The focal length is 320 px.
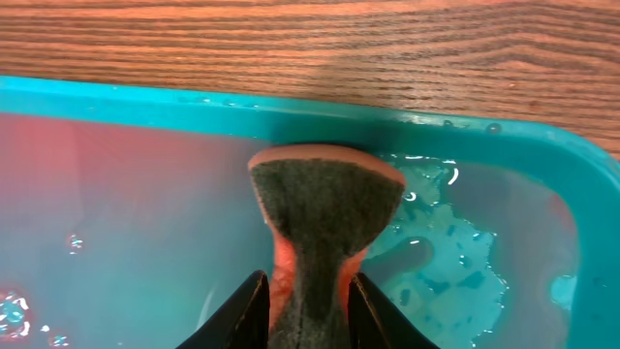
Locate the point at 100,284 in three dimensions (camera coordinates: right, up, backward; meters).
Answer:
(-0.095, -0.051, -0.142)

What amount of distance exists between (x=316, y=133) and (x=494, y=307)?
0.094 meters

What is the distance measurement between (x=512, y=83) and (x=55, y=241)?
20.4cm

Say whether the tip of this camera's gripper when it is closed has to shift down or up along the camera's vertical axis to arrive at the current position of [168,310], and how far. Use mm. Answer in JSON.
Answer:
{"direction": "down", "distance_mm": 26}

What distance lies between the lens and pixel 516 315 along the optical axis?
0.117m

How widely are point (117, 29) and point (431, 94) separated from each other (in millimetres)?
132

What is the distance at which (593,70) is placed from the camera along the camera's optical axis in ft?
0.356

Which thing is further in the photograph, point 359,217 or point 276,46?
point 276,46

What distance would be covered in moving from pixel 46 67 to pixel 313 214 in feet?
0.470

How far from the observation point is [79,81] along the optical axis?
0.137 metres

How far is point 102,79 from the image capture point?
5.35 inches

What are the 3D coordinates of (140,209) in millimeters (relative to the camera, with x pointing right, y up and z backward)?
(-72, -16, -135)

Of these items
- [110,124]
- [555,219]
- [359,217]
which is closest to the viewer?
[359,217]

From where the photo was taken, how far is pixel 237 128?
123 millimetres

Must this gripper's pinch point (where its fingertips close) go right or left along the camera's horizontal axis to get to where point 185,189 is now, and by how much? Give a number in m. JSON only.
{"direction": "left", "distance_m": 0.051}

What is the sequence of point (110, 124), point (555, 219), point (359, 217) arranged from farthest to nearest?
1. point (110, 124)
2. point (555, 219)
3. point (359, 217)

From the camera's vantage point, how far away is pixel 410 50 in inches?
4.59

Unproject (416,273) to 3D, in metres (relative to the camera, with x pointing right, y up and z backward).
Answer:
(0.041, -0.038, -0.119)

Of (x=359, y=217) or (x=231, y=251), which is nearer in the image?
(x=359, y=217)

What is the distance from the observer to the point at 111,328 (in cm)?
14.5

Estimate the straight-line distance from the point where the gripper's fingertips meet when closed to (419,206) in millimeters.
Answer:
52

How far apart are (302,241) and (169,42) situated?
0.336ft

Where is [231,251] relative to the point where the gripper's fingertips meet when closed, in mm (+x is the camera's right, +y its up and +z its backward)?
(-31, 3, -35)

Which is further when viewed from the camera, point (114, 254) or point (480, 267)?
point (114, 254)

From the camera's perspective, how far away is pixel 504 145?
109 millimetres

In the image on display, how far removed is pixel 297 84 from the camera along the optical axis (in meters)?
0.124

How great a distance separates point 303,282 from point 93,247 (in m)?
0.111
